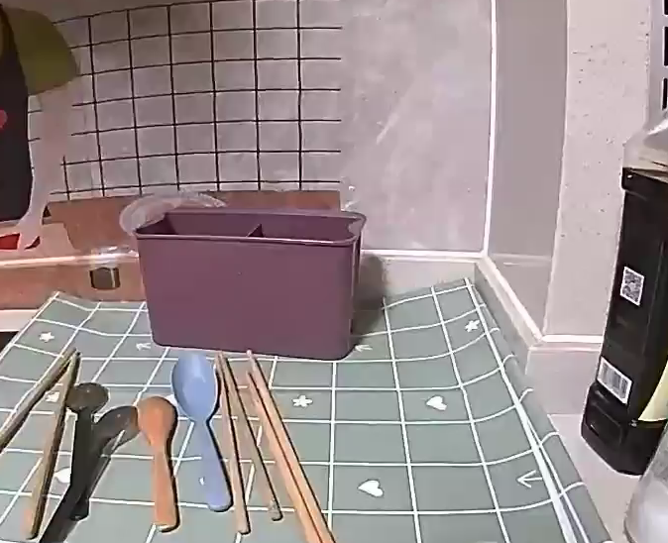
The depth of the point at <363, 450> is 15.1 in.
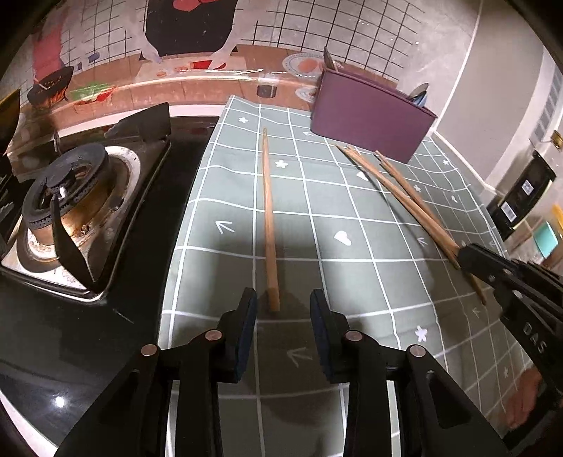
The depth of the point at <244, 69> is 11.2 in.
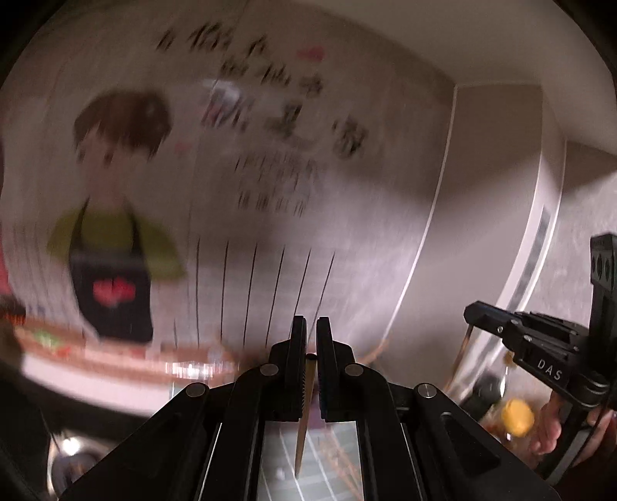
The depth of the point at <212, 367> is 15.2 in.
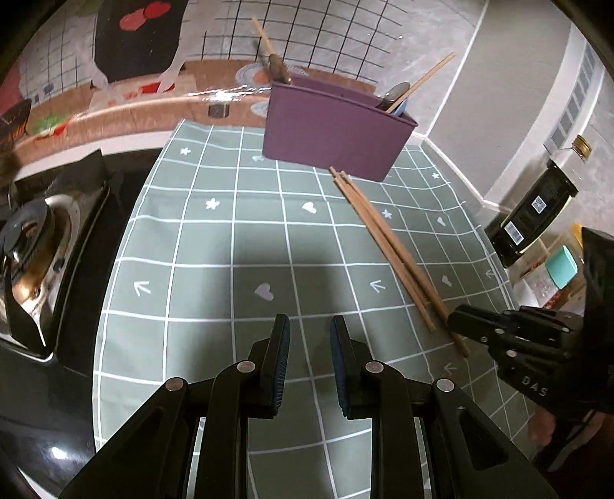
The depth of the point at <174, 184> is 8.7 in.
